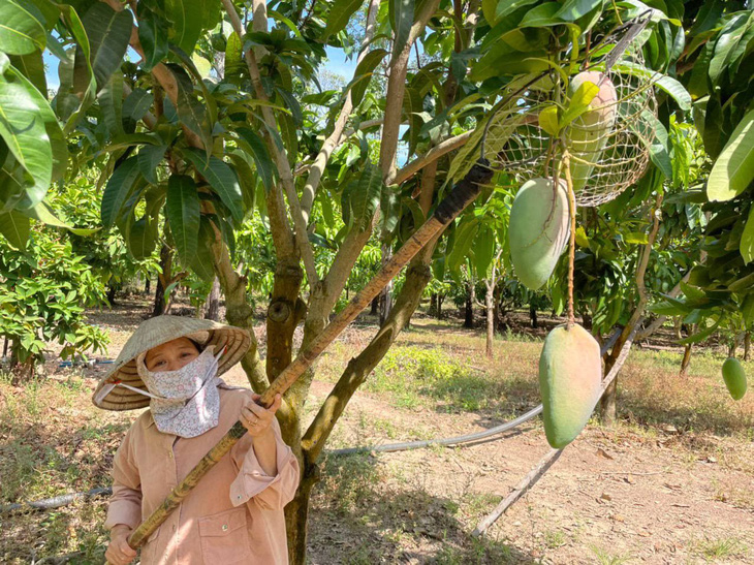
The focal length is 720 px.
Give me the direct distance from the mango fruit at 568,382 to the floral face mask at 184,395.
[A] 0.50 meters
[B] 2.37 meters
[C] 5.17 meters
[D] 1.09 meters
[D]
Which is at a greater distance from the camera, the straw conical hat or the mesh net bag?
[A] the straw conical hat
[B] the mesh net bag
[A]
depth from camera for the surface at 752,136
[A] 1.00 meters
[B] 1.96 meters
[A]
how far away is the surface at 198,3 from the straw conical hat at 160,337
[A] 2.80 meters
[B] 0.43 meters
[C] 1.49 meters
[D] 0.80 meters
[D]
How far are the mesh net bag at 580,134 and the surface at 752,136 from each other?
[A] 0.23 meters
[B] 0.35 meters
[C] 0.54 meters
[A]
How far does the camera sit from the mango fruit at 568,382?
[A] 1.51 meters
[B] 3.68 meters
[C] 2.35 meters
[D] 0.96 meters
[D]
I'd like the distance from the camera to the floral face mask.
[A] 3.43 meters
[B] 1.76 meters
[B]
What is the distance between the camera and the surface at 198,3?
[A] 1.99 meters
[B] 1.33 meters
[B]
